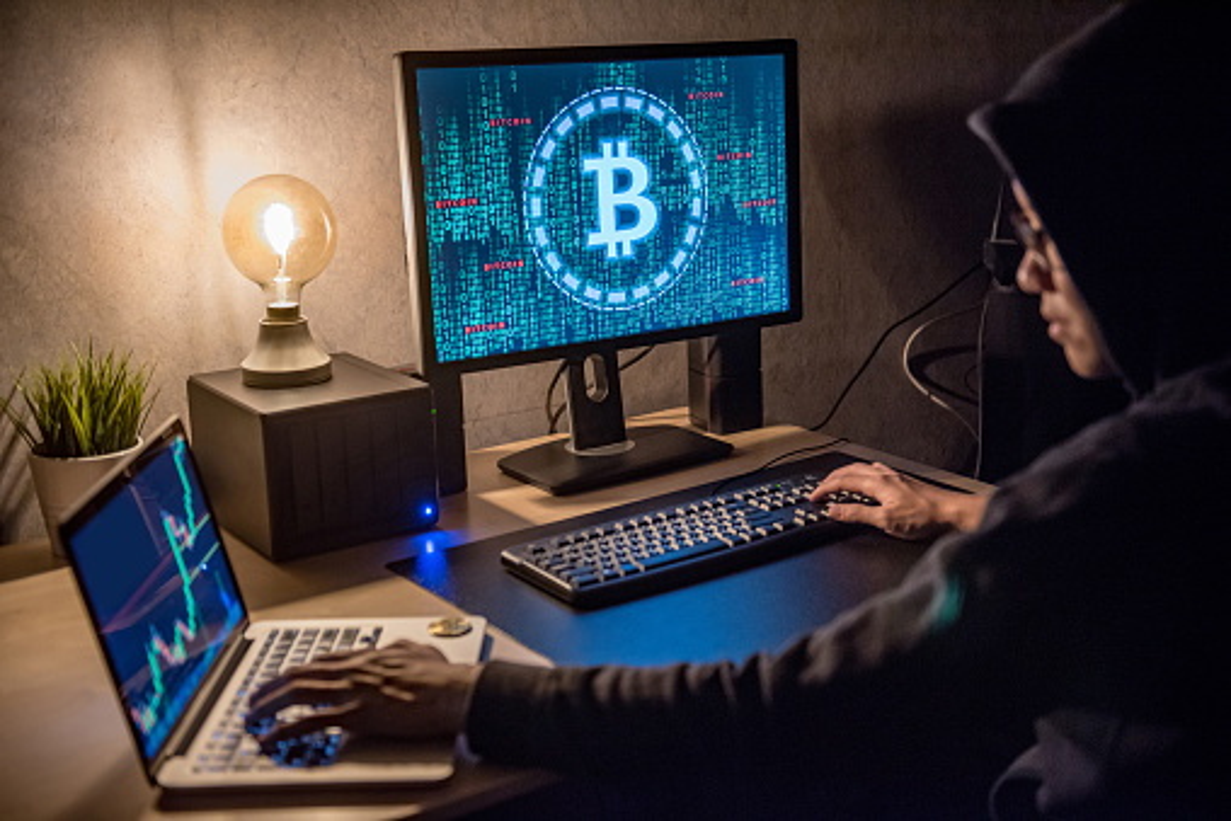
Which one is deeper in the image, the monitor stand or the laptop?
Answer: The monitor stand.
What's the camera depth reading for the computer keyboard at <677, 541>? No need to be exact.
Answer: 2.1 meters.
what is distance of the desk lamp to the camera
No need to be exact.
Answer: 2.3 meters.
